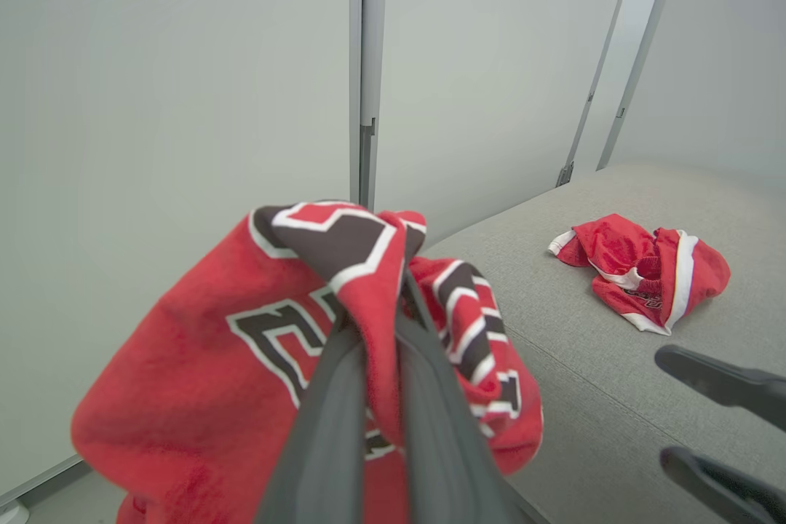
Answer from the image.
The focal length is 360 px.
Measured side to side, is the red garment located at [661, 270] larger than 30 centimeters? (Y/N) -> N
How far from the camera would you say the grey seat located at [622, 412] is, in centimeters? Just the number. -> 35.6
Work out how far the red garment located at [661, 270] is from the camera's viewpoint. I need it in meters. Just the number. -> 0.408
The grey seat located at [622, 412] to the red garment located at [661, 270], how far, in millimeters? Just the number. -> 172
